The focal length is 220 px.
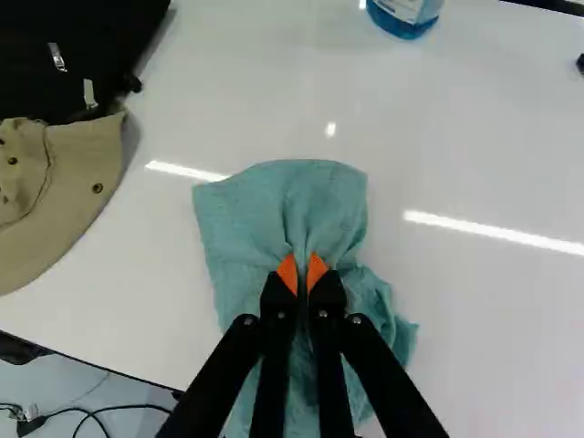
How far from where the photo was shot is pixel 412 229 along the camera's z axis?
22.1 cm

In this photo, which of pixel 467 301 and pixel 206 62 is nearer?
pixel 467 301

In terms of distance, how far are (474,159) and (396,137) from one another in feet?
0.294

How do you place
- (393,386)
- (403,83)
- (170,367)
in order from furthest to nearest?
(403,83) → (170,367) → (393,386)

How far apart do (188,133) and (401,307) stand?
30.5 cm

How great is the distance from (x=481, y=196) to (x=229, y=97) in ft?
1.047

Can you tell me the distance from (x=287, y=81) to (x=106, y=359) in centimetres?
36.5

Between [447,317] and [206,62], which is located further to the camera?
[206,62]

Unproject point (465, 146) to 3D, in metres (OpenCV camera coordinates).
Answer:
(0.191, -0.093, 0.247)

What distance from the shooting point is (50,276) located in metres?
0.219

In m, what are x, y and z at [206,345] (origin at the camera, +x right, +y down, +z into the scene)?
(-0.084, 0.107, 0.196)

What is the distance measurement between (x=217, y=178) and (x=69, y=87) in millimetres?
205

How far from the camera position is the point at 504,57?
0.286 metres

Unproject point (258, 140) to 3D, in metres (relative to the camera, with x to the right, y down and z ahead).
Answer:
(-0.049, -0.103, 0.259)

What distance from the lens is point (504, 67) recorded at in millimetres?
281

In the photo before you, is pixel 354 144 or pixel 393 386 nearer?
pixel 393 386

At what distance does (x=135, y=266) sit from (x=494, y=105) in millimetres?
453

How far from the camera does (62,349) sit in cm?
19.8

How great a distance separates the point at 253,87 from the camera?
0.931 ft

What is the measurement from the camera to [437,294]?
202 millimetres

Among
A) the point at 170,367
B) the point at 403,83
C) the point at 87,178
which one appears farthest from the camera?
the point at 403,83

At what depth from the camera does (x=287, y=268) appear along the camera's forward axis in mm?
151

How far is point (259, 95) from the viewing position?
27.9 centimetres
